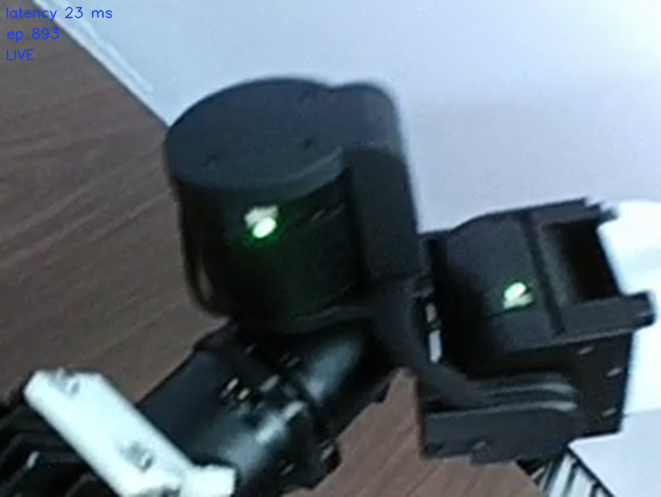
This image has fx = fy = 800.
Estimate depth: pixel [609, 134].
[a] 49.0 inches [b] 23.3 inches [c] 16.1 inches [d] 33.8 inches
[b]
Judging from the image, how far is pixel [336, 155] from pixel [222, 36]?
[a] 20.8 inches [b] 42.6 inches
[a]
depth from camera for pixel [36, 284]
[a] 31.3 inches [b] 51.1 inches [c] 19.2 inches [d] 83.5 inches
[c]
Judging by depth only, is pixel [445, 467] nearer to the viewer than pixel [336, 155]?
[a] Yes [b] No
[b]
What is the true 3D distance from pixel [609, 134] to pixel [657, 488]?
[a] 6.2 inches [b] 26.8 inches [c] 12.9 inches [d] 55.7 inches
[c]
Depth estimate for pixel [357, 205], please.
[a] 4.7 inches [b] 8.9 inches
[b]
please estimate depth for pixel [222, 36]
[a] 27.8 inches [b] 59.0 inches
[a]
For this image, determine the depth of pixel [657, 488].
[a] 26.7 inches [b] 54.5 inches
[a]
